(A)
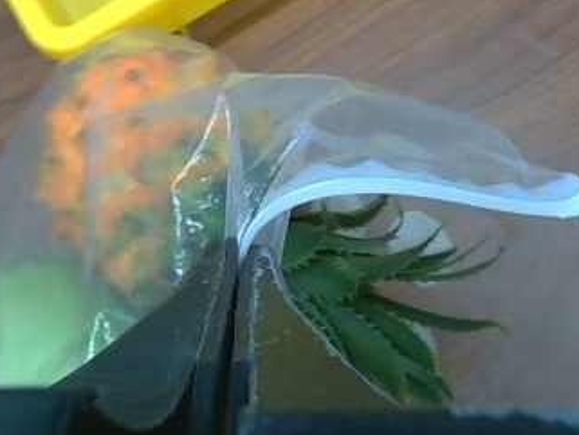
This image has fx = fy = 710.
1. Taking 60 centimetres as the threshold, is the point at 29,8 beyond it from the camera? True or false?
false
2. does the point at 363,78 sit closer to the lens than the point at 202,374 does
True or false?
false
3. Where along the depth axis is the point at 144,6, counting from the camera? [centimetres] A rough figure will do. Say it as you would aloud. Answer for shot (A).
thirty centimetres
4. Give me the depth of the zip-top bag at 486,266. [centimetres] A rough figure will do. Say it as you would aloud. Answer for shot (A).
thirty-three centimetres
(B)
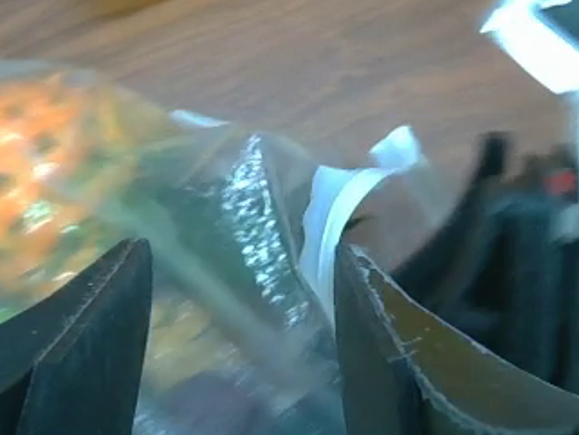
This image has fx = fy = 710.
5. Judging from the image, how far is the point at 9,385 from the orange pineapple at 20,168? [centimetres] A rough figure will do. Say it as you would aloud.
twenty-five centimetres
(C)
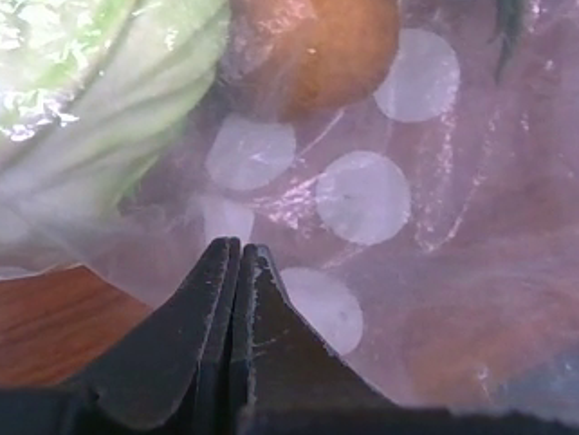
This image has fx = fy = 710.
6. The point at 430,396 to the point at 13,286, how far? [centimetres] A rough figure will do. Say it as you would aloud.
fifteen centimetres
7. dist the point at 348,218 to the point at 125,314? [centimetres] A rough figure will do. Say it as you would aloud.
eight centimetres
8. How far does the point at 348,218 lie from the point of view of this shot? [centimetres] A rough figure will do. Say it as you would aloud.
twenty-four centimetres
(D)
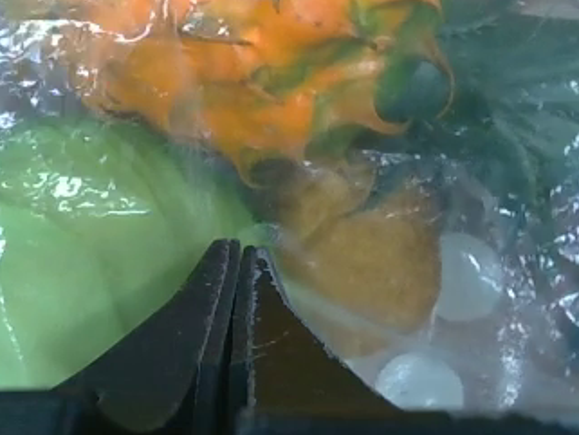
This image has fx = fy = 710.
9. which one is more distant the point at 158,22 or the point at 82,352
the point at 158,22
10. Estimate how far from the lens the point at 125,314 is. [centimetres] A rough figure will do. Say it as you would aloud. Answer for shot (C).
twenty-one centimetres
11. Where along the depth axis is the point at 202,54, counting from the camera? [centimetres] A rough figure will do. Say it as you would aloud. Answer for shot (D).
seventeen centimetres
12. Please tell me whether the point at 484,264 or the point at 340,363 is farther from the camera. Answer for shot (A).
the point at 484,264
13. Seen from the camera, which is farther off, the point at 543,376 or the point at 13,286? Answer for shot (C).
the point at 543,376
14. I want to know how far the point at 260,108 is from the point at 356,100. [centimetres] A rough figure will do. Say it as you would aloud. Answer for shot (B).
six centimetres
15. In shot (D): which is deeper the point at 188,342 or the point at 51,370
the point at 51,370
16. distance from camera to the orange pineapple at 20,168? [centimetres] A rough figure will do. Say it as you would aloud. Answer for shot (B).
thirty centimetres
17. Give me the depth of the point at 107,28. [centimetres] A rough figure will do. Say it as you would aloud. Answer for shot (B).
thirty-eight centimetres
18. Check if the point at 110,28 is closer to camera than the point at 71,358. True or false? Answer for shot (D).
false
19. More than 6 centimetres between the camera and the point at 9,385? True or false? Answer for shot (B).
true
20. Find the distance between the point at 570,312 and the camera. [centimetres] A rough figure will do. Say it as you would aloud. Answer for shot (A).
thirty-three centimetres
